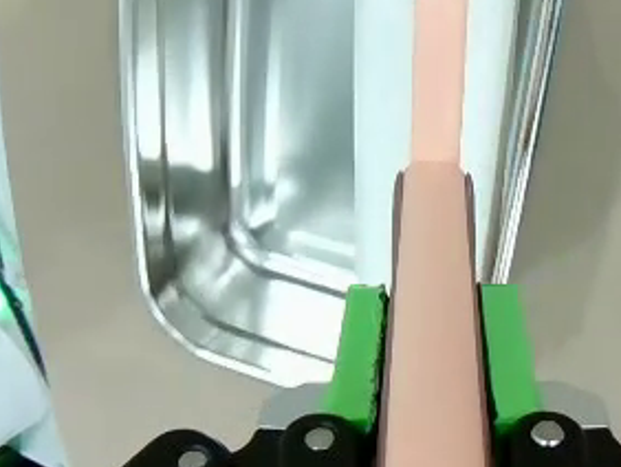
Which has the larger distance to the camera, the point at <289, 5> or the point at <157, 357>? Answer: point at <157, 357>
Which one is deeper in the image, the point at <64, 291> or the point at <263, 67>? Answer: point at <64, 291>
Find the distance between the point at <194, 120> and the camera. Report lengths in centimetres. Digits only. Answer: 28.5
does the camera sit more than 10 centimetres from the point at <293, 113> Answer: yes
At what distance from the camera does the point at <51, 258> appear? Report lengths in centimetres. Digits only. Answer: 39.4
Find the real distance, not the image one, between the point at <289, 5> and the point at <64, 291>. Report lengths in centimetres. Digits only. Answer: 20.8
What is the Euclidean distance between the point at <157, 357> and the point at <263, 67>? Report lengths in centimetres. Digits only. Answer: 17.3
